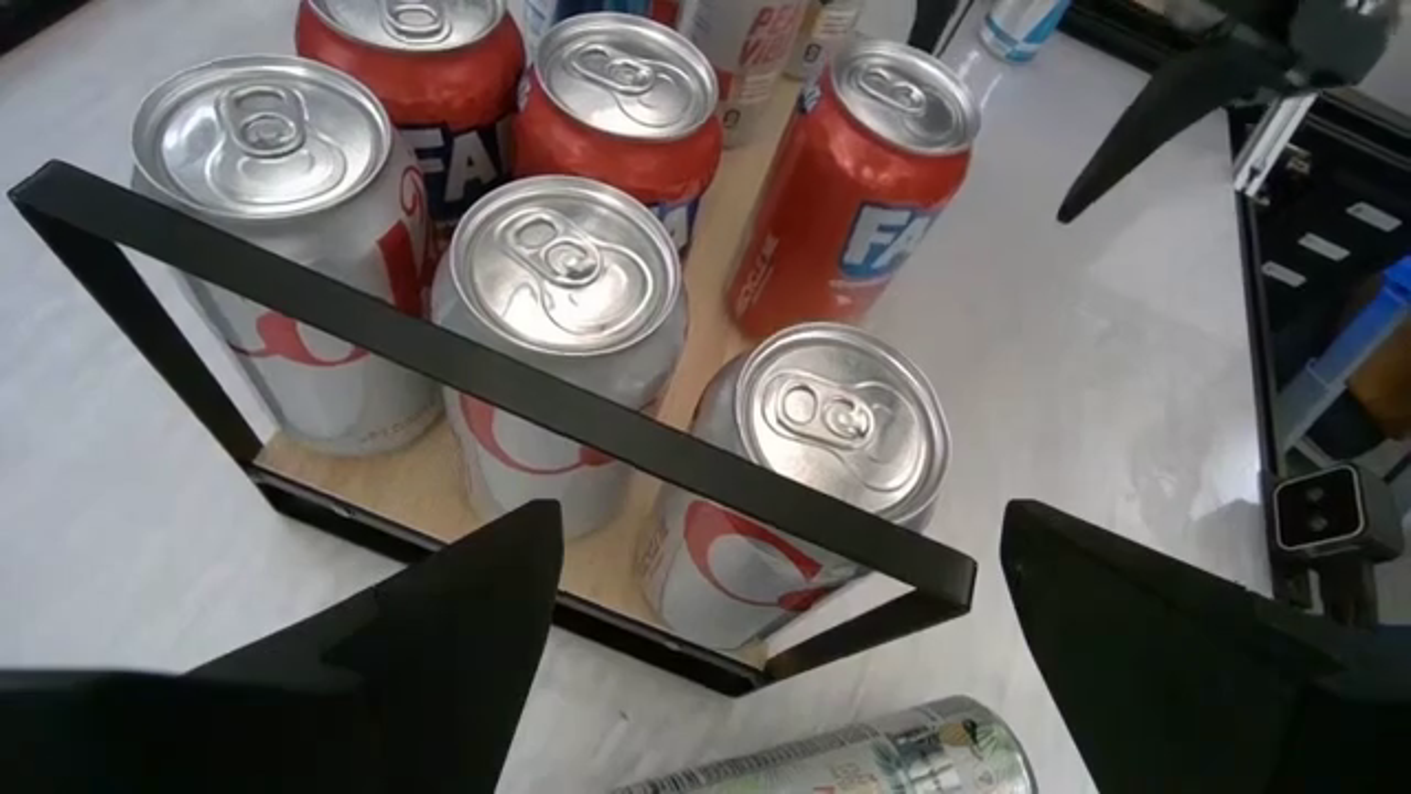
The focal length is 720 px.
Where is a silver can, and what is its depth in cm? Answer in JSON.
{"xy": [272, 153], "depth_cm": 16.4}
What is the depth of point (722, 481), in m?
0.14
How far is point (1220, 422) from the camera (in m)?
0.44
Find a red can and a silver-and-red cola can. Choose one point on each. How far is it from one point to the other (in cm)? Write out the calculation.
Red can: at (614, 122), depth: about 19.9 cm
Silver-and-red cola can: at (821, 406), depth: about 17.0 cm
Gap across the image: about 9.6 cm
Depth gap = 19.9 - 17.0 = 2.9 cm
Straight-line distance = sqrt(gap across the image^2 + depth gap^2) = sqrt(9.6^2 + 2.9^2) = 10.0 cm
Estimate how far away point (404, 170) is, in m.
0.18
